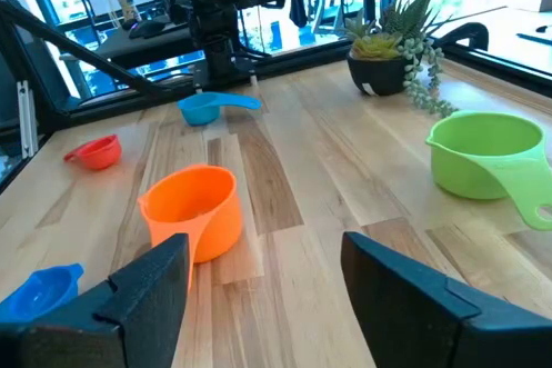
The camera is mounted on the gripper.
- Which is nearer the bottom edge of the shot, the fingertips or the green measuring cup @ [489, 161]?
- the fingertips
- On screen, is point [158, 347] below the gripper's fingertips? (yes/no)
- yes
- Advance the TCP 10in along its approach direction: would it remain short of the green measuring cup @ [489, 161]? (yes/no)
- no
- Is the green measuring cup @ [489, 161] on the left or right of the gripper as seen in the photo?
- right
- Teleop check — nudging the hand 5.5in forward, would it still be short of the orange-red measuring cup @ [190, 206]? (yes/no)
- yes
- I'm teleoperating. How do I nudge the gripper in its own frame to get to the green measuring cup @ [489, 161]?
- right 7.0in, down 0.8in and forward 6.3in
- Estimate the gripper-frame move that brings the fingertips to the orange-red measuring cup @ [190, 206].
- left 2.1in, down 3.3in and forward 8.6in
